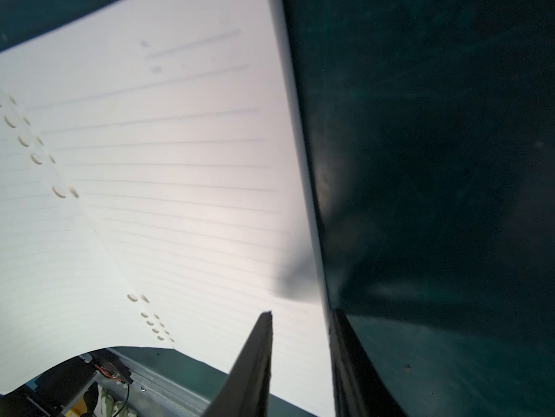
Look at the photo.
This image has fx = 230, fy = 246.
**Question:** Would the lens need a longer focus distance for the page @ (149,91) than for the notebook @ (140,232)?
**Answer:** No

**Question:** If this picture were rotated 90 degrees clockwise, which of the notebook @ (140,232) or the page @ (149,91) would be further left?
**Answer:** The notebook

